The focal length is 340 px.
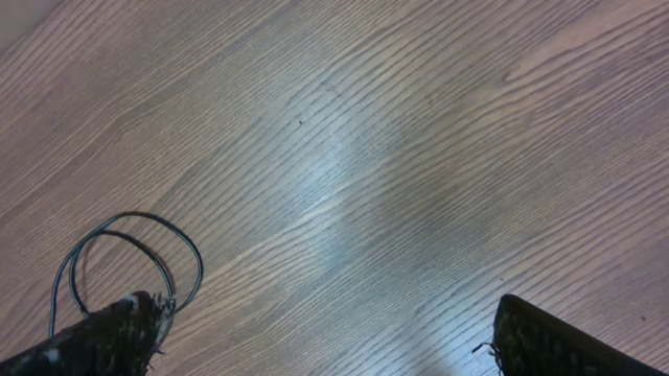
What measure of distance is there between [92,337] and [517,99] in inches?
16.19

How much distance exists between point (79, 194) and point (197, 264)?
0.570 feet

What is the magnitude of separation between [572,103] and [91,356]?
445 millimetres

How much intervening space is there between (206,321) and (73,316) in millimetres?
179

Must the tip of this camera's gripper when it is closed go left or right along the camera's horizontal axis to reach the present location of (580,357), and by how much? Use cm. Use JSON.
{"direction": "right", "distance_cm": 4.9}

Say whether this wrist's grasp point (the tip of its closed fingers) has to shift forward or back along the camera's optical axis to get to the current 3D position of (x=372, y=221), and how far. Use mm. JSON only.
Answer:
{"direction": "forward", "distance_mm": 296}

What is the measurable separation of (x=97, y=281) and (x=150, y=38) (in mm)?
309

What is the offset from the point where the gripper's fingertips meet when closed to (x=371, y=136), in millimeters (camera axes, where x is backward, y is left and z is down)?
(-290, -46, -92)

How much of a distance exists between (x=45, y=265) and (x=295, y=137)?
14.35 inches

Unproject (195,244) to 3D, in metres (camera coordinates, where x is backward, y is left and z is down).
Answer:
(-0.411, 0.165, 0.071)

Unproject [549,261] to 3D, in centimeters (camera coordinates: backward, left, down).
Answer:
(-37.5, -24.3, 8.4)

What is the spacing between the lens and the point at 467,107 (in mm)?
373

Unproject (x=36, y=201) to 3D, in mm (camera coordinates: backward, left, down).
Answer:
(-427, 376, 18)

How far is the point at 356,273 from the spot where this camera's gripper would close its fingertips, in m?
0.309

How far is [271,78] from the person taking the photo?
391 millimetres

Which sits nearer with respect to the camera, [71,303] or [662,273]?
[662,273]

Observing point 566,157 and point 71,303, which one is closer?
point 566,157

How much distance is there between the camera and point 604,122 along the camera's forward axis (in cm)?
36.1

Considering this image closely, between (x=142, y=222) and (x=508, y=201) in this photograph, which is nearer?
(x=508, y=201)

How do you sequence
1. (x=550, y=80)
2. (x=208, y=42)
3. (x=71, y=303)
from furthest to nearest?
1. (x=71, y=303)
2. (x=208, y=42)
3. (x=550, y=80)

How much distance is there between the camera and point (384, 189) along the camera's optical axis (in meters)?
0.387

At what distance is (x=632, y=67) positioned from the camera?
355mm

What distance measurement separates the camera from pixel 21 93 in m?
0.420

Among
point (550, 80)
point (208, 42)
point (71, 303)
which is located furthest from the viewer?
point (71, 303)

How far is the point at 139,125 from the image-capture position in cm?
40.9

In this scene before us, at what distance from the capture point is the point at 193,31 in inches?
15.59

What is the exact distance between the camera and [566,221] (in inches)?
14.61
